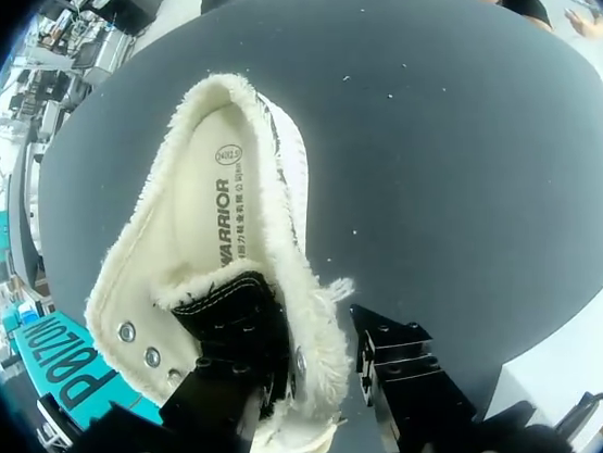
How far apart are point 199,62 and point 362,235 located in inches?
7.54

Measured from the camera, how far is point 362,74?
12.5 cm

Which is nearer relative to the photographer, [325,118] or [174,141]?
[174,141]

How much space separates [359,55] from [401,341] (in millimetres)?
173

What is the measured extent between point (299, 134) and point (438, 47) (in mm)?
134

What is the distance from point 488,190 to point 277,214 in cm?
14.3

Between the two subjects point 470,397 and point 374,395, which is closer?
point 374,395

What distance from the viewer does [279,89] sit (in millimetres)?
135

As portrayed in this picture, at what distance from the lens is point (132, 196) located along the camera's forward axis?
16.5cm

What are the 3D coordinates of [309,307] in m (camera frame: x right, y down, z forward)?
(0.002, 0.021, 0.056)

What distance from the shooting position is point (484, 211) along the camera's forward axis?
0.119m

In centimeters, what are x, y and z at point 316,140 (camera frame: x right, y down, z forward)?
(0.9, -5.3, 13.5)

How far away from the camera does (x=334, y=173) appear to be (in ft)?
0.442

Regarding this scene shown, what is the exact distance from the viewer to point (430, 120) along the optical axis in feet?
0.396

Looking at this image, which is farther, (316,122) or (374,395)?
(316,122)

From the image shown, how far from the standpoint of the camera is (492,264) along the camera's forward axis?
0.395ft

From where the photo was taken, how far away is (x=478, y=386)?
0.127 meters

